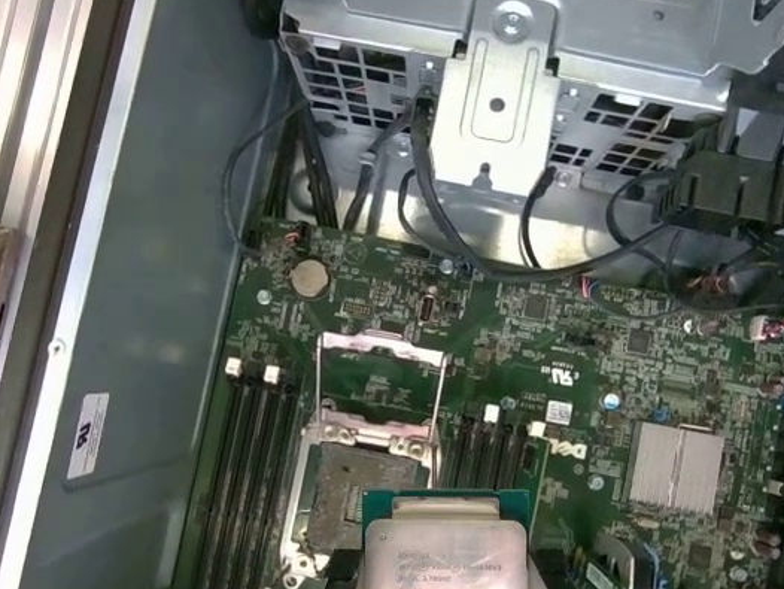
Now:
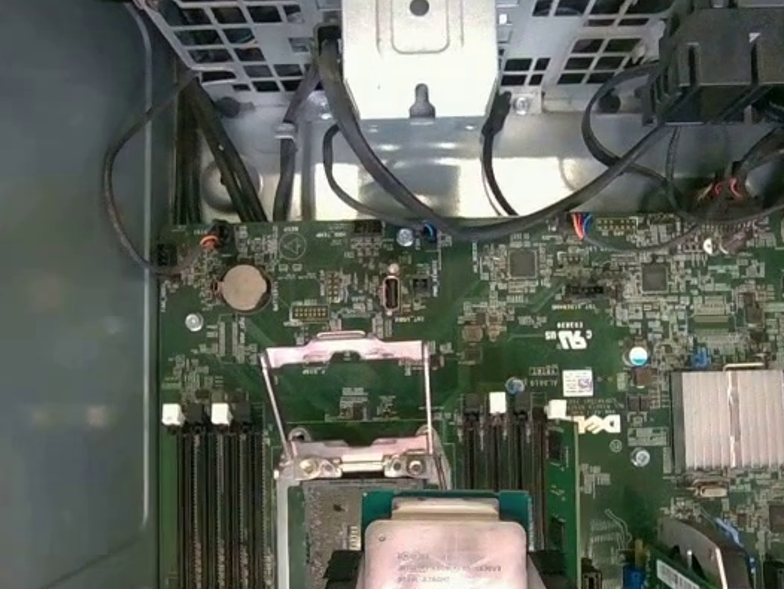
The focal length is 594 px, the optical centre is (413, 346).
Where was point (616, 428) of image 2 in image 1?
[581, 455]
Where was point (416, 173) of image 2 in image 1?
[466, 215]
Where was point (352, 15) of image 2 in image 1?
[446, 100]
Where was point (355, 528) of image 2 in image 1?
[356, 489]
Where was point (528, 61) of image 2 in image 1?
[574, 149]
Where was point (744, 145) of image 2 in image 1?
[732, 252]
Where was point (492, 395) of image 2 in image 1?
[488, 407]
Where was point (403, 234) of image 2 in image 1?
[445, 264]
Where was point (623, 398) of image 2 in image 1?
[593, 433]
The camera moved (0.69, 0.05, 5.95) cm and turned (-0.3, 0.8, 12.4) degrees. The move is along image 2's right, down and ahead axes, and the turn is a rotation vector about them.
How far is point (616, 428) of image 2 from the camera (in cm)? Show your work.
In image 1: (581, 455)
Lens distortion: small
With the camera's turn undone = (581, 455) rotated by (0.3, -0.8, -12.4) degrees = (591, 414)
Disparity in x = 591 - 616 = -25 px
Pixels from centre = 591 - 413 = 178 px
Depth = (focal length × move right - pixels from centre × move ahead) / disparity = (594 × 0.69 - 178 × 5.95) / (-25) = (409.86 - 1059.1) / (-25) = -649.24 / (-25) = 26.0 cm
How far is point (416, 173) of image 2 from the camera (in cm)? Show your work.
In image 1: (466, 215)
Lens distortion: small
With the camera's turn undone = (466, 215) rotated by (0.3, -0.8, -12.4) degrees = (428, 204)
Disparity in y = 204 - 173 = 31 px
Pixels from centre = 204 - 346 = -142 px
Depth = (focal length × move down - pixels from centre × move ahead) / disparity = (594 × 0.05 - (-142) × 5.95) / 31 = (29.7 - (-844.9)) / 31 = 874.6 / 31 = 28.2 cm
